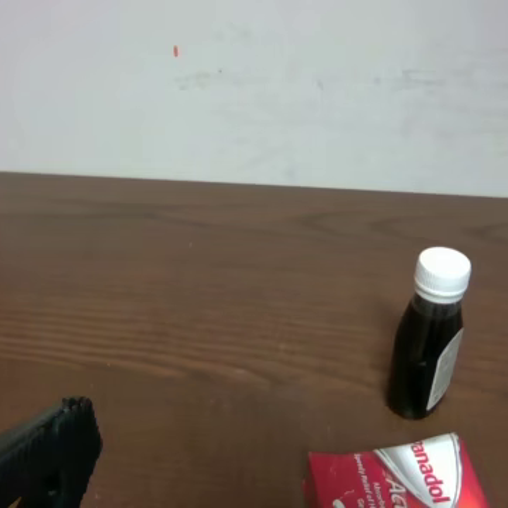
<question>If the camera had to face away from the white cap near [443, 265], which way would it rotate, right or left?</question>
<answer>left</answer>
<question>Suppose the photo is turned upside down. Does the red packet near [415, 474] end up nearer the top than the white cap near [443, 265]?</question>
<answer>yes</answer>
